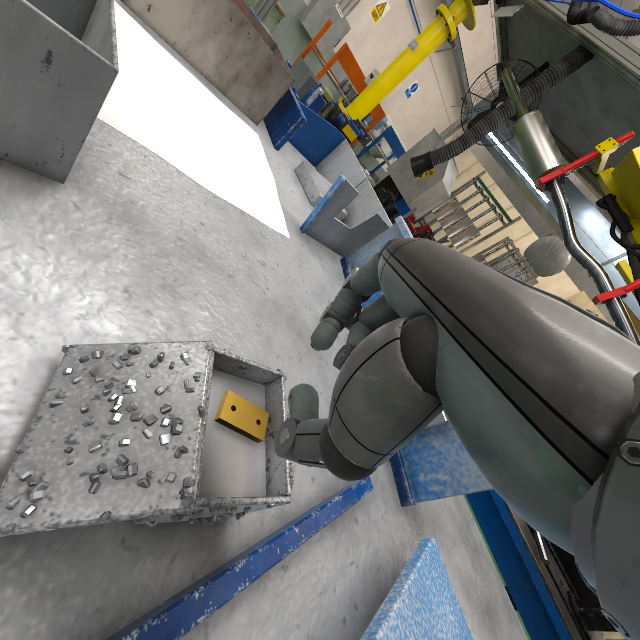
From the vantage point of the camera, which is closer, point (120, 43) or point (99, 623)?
point (99, 623)

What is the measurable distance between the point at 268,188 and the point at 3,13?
56.1cm

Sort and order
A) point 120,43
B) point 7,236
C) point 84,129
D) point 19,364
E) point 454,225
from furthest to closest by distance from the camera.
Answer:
point 454,225 > point 120,43 > point 84,129 > point 7,236 > point 19,364

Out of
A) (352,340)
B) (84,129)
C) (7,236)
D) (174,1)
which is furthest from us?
(174,1)

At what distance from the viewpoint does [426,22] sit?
5334 millimetres

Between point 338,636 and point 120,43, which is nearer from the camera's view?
point 338,636

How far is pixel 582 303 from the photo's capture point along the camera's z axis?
5.832 metres

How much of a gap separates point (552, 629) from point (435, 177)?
3.528 m

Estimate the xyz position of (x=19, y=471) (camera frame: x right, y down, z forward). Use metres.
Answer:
(-0.180, 0.091, 0.171)

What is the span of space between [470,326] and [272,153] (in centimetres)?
99.7

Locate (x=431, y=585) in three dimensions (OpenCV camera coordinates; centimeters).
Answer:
(14.6, 34.7, 37.2)

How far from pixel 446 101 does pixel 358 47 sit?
278.6 cm

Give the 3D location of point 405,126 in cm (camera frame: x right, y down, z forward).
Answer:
(214.0, -484.3, 712.7)

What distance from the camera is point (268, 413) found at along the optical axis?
0.286 m

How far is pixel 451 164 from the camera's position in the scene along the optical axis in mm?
3255

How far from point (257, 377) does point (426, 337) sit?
0.242 m

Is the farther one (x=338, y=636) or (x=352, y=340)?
(x=338, y=636)

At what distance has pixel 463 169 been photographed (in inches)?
299.82

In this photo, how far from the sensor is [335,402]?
4.13 inches

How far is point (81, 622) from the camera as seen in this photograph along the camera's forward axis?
0.583 feet

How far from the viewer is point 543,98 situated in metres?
2.961

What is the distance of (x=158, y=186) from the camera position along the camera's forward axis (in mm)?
421

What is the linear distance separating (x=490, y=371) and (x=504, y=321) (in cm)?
1.3
